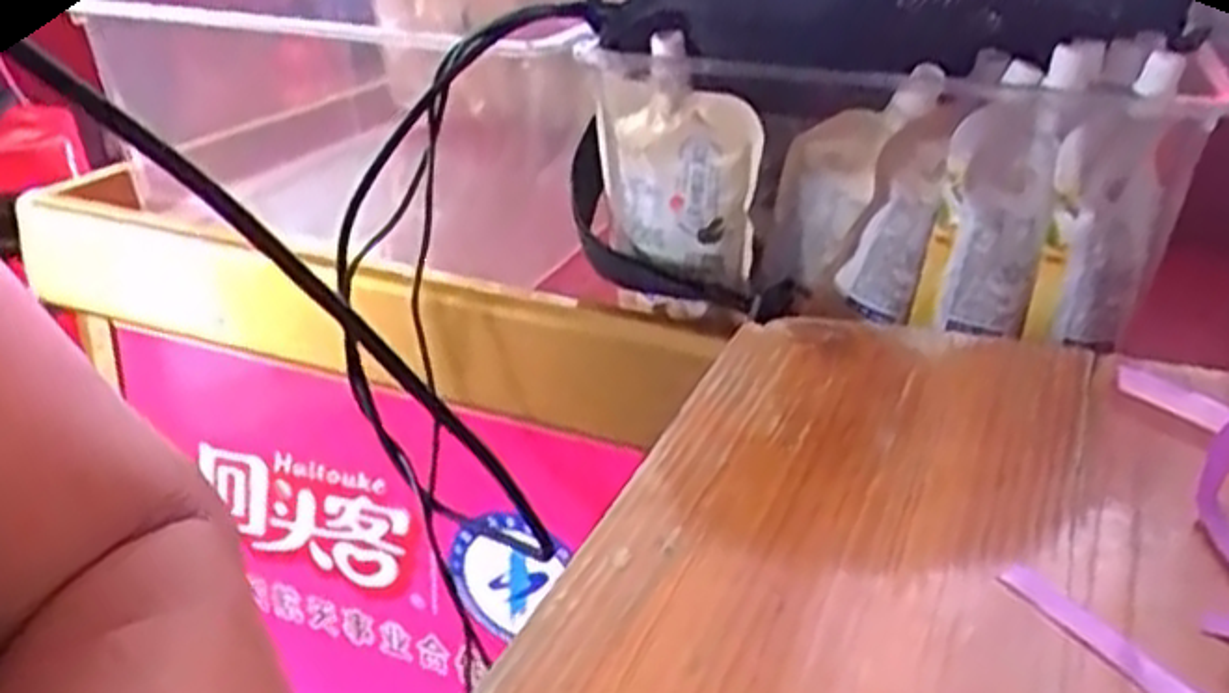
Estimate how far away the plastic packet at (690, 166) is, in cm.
59.4
